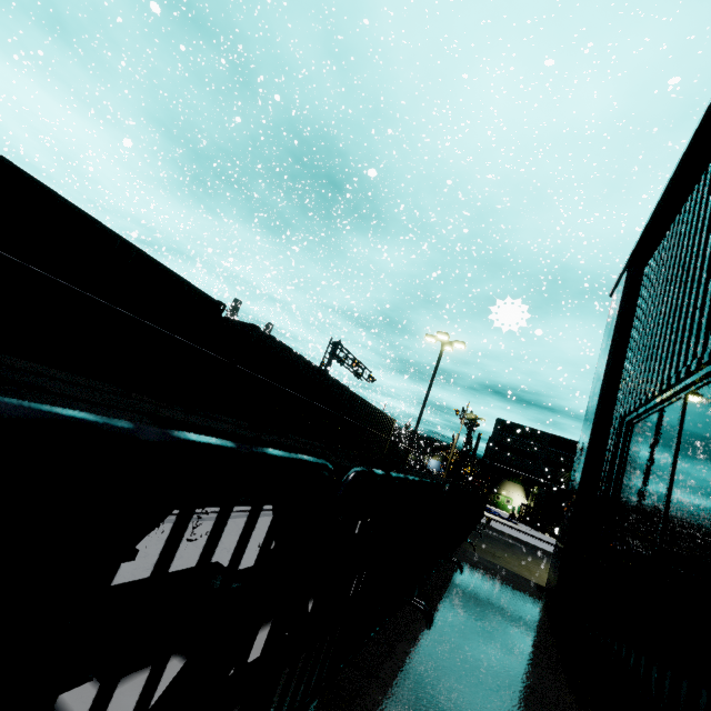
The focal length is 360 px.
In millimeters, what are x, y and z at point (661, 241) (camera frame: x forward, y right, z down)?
(4863, 4187, -1558)

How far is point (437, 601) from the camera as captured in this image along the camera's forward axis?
311 centimetres

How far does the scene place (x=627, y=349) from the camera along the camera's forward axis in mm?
5137

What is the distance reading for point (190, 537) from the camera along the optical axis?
629 cm

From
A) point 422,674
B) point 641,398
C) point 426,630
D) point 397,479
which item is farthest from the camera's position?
point 641,398

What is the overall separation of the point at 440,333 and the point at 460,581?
17579 millimetres

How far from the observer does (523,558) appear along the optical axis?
7.36m

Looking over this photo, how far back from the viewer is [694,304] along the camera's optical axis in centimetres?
310

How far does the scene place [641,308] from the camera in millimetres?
4980

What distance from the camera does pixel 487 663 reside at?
235 centimetres

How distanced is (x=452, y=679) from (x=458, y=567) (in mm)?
2806

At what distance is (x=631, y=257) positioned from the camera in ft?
17.5

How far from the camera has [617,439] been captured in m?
4.45

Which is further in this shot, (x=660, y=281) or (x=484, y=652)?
(x=660, y=281)

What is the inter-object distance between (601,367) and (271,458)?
6234 mm

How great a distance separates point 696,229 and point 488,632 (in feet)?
14.1

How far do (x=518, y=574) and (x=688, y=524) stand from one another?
12.2 feet

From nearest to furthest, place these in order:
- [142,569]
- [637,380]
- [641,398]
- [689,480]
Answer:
[689,480], [641,398], [637,380], [142,569]

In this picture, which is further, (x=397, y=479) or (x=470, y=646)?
(x=470, y=646)

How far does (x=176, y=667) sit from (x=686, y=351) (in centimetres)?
548

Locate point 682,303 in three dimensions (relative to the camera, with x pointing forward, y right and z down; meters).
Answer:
(3.41, 3.14, -0.50)

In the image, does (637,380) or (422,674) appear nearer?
(422,674)

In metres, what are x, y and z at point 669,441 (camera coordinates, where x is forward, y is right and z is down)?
(3.22, 2.84, 0.78)
